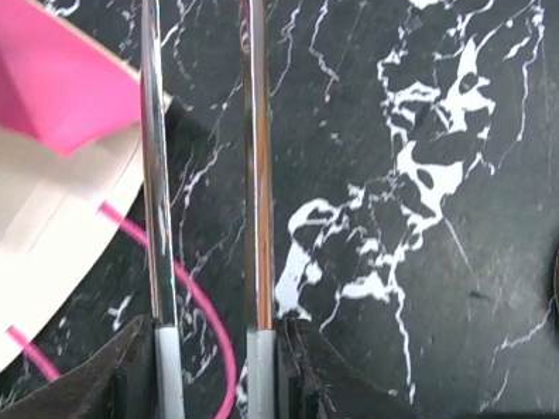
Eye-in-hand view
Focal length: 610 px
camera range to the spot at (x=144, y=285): 27.5 centimeters
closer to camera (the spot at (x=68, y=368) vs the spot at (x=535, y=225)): the spot at (x=535, y=225)
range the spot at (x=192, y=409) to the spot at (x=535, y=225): 15.8 centimeters
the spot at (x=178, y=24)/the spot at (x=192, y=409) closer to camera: the spot at (x=192, y=409)
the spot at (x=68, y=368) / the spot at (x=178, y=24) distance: 17.3 centimeters
